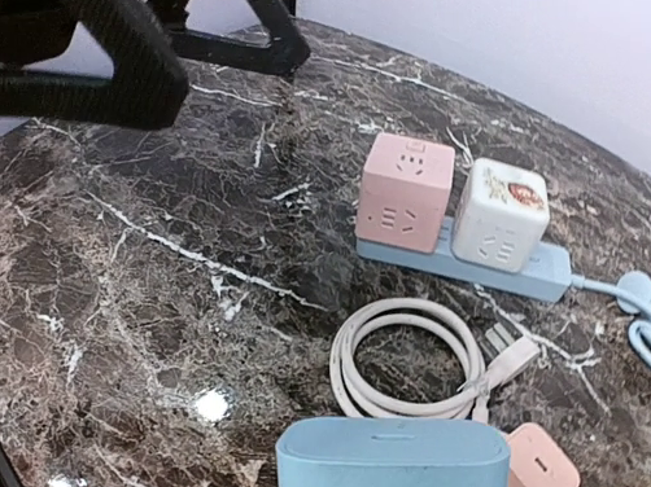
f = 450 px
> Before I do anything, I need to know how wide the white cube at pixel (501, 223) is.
It's about 0.059 meters across.
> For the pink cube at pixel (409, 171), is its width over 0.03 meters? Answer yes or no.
Yes
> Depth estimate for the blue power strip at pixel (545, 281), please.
I'd estimate 0.330 meters.
